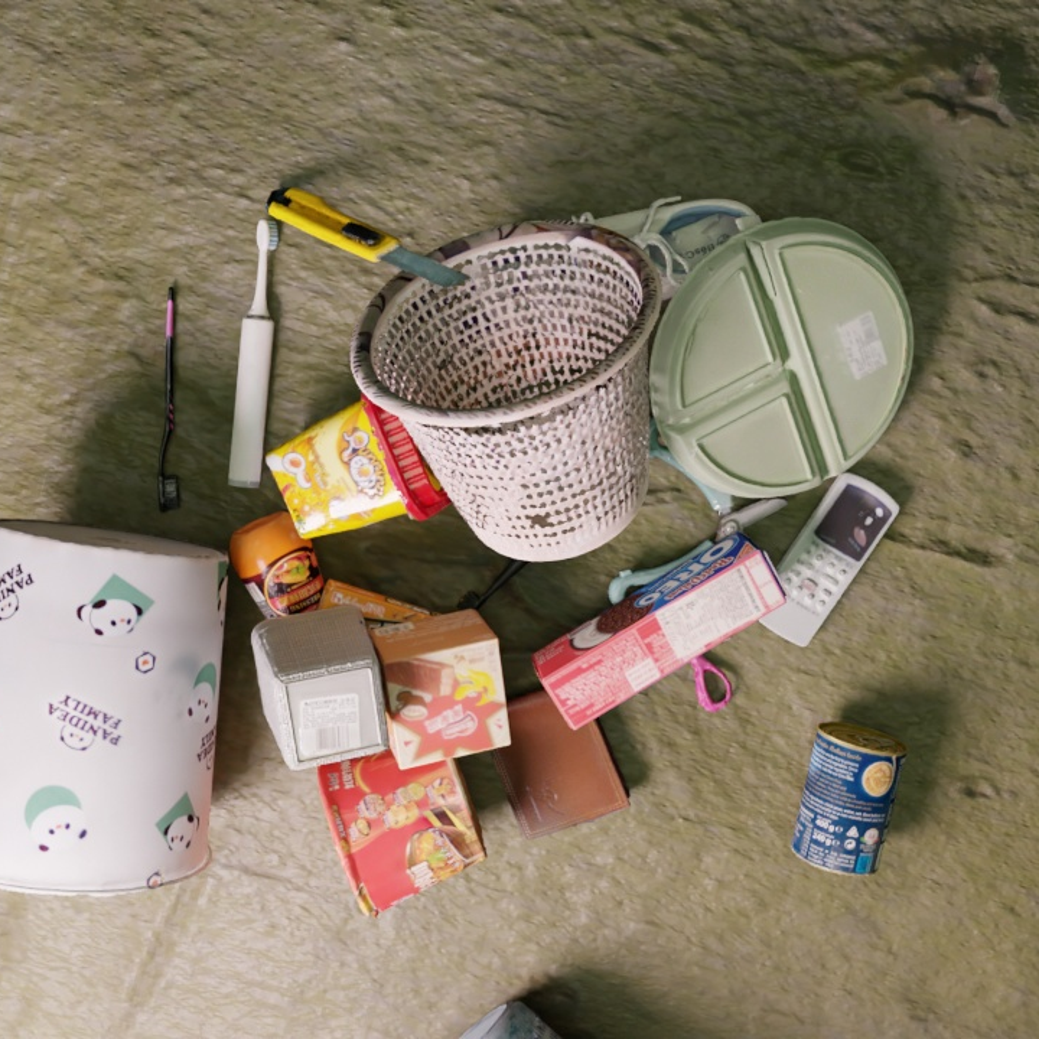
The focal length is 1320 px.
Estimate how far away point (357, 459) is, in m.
1.013
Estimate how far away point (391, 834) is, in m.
1.041
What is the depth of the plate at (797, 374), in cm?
104.5
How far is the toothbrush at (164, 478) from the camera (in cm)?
111.1
